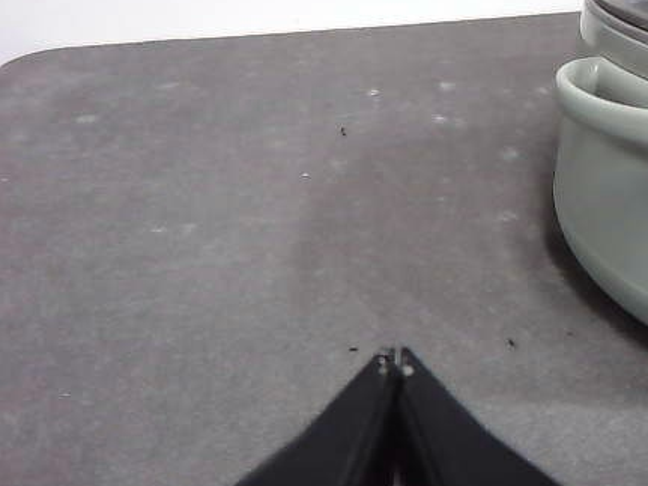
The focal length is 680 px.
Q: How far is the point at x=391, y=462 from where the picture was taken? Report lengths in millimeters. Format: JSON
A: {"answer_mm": 116}
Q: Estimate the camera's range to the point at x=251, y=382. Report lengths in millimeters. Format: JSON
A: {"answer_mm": 303}
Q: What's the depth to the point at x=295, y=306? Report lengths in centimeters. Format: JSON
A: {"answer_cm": 34.4}
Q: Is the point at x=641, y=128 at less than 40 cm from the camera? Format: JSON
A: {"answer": true}
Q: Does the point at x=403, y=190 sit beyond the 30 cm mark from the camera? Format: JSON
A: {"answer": true}
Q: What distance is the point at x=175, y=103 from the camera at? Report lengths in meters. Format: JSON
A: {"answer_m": 0.598}
